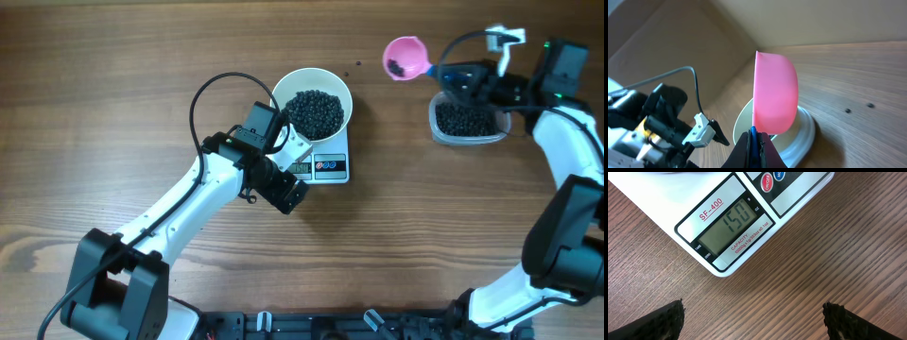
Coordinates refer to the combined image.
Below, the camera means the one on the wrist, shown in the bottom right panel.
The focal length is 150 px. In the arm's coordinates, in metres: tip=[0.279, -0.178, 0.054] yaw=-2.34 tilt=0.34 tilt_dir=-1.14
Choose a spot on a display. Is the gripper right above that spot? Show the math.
Display: at (730, 224)
Spot straight below the gripper: (749, 278)
Gap right in the picture ≈ -0.017 m
Gap up in the picture ≈ 0.055 m
Picture right, in the arm's axes = (cos(yaw), sin(yaw)) = (cos(-2.34), sin(-2.34)) = (-0.696, -0.718)
Picture up, in the arm's axes = (-sin(yaw), cos(yaw)) = (0.718, -0.696)
Move = gap right × picture right + gap up × picture up = -0.017 × (-0.696, -0.718) + 0.055 × (0.718, -0.696) = (0.051, -0.026) m
Target = tip + move = (0.279, -0.178) + (0.051, -0.026) = (0.330, -0.204) m
Length of the move = √(0.051² + (-0.026)²) = 0.057 m
Lined up (within 0.02 m)? 0.057 ≥ 0.02, so no
